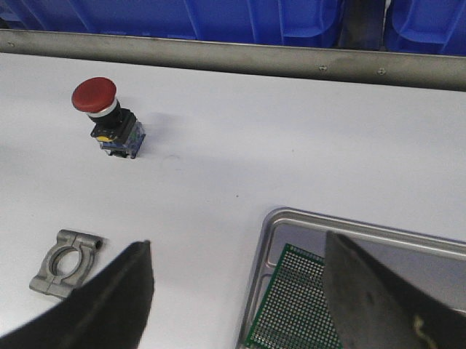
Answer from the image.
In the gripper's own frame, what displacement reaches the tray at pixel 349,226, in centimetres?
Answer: right by 8.8 cm; down by 7.0 cm; forward by 14.6 cm
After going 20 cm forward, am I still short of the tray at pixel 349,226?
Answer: no
